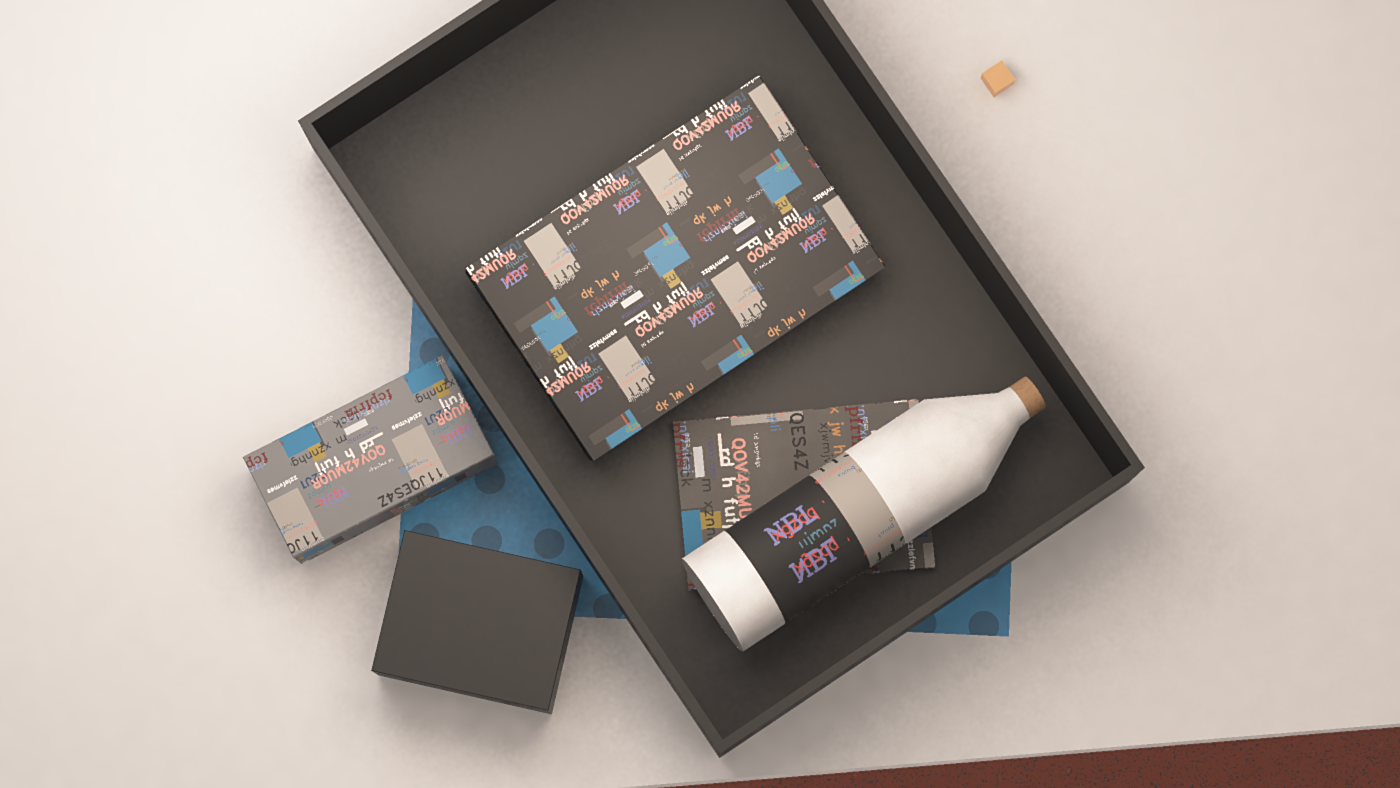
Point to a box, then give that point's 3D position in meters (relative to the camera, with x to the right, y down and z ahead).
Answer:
(674, 268), at (-0.020, -0.100, 3.033)

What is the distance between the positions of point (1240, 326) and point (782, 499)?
414mm

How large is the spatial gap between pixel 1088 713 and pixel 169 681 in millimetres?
742

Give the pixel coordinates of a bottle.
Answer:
[856,510]

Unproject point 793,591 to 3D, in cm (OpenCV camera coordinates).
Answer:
(7.3, 15.5, 297.3)

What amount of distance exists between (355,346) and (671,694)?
0.384 m

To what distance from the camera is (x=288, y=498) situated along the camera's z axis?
301.1 centimetres

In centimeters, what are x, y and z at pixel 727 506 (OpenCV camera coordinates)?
(2.2, 9.1, 306.4)

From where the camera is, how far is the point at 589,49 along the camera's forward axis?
10.250ft

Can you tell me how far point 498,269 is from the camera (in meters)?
3.023

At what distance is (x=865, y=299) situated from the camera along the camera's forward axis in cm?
309.8

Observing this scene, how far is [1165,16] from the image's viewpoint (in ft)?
10.269

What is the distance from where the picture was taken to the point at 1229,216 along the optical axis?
10.200ft

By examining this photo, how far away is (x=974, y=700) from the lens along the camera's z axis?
3059mm

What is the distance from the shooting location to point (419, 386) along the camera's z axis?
9.915ft

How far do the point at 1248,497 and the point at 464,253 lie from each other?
26.34 inches
